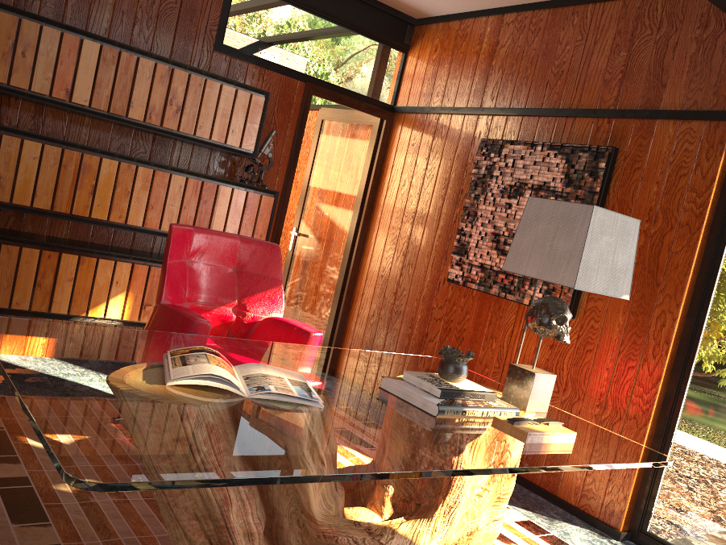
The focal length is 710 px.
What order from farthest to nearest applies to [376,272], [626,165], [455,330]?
[376,272]
[455,330]
[626,165]

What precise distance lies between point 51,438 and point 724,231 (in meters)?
2.90

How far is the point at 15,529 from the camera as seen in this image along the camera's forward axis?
2147 mm

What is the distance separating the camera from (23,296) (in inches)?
138

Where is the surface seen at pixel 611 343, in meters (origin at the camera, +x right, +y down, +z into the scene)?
(1.19, 0.34, 3.44)

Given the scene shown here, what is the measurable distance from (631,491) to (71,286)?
2.89 meters

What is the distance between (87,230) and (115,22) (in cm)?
113

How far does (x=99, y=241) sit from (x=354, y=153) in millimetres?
1975

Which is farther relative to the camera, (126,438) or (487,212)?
(487,212)

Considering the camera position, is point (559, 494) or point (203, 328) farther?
point (559, 494)

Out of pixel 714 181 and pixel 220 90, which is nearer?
pixel 714 181

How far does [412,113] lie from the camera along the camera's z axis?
4863 mm

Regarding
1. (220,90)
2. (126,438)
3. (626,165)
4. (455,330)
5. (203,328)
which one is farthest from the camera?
(455,330)

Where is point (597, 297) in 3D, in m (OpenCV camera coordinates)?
(1.15, 0.13, 3.54)

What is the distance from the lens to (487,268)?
4042mm

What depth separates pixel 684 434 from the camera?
319 centimetres

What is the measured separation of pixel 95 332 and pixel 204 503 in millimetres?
699

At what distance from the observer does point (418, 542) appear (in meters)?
2.21

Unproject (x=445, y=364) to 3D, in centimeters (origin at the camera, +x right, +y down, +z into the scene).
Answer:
(27, 30, 233)

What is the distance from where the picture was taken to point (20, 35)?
328 cm

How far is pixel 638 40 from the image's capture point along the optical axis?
3.56 metres

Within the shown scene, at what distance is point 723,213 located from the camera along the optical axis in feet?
10.4

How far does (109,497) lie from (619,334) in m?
2.36
